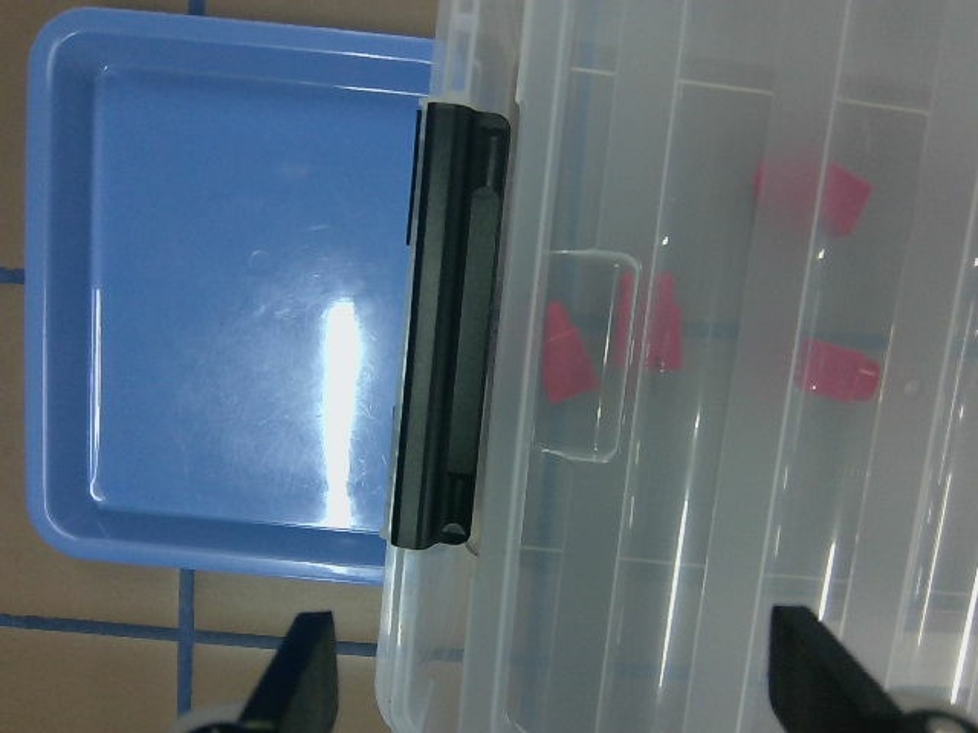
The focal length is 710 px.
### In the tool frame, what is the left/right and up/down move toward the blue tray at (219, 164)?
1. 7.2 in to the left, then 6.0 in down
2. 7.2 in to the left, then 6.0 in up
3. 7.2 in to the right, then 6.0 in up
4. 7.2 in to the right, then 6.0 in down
2. 7.2 in to the left, then 6.0 in up

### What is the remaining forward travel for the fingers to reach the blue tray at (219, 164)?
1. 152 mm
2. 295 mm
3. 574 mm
2. 295 mm

